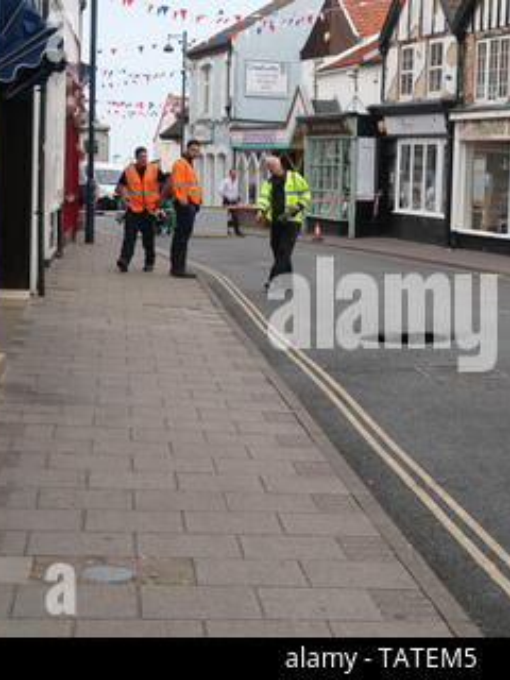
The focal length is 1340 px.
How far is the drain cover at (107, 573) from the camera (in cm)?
560.2
